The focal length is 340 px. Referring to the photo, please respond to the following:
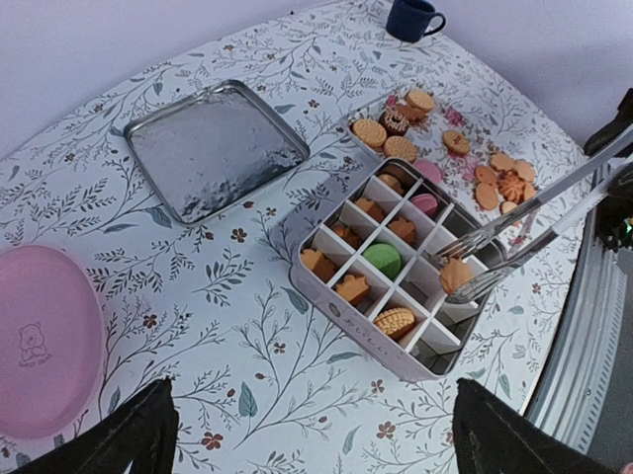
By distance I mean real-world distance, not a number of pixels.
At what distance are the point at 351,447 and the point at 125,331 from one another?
0.241 metres

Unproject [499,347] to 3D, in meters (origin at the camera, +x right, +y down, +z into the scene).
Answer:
(0.222, 0.136, 0.344)

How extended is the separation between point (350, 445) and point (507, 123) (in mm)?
607

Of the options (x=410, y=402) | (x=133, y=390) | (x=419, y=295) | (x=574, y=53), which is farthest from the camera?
(x=574, y=53)

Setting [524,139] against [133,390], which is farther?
[524,139]

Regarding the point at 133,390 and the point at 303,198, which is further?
the point at 303,198

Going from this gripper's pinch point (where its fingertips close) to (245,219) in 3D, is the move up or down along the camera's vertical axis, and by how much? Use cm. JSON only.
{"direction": "up", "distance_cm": 6.6}

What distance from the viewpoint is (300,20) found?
1.917 feet

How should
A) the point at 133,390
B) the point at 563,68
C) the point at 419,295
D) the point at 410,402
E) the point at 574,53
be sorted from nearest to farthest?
the point at 133,390
the point at 410,402
the point at 419,295
the point at 574,53
the point at 563,68

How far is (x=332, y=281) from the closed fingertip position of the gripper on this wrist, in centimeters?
19.7

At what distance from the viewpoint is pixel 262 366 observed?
0.293m

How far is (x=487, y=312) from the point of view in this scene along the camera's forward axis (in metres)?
0.362

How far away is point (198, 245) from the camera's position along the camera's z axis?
0.335 metres

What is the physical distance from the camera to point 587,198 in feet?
0.583

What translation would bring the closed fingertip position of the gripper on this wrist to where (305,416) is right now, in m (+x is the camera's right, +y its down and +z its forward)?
(-0.008, 0.117, 0.185)

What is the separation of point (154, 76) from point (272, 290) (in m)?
0.376

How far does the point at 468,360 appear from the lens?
0.330 m

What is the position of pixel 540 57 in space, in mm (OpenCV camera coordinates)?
(527, -406, 587)

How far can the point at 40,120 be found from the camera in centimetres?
35.1

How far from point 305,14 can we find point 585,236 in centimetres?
69.7

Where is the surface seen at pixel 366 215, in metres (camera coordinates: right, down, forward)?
(0.052, -0.017, 0.330)

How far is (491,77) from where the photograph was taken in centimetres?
63.7

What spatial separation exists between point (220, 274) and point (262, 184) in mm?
117

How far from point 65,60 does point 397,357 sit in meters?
0.535

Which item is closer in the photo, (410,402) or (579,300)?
(410,402)

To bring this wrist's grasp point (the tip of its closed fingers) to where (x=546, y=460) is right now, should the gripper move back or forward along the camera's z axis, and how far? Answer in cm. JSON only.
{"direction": "back", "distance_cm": 4.7}

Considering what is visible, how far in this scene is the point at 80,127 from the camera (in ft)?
1.226
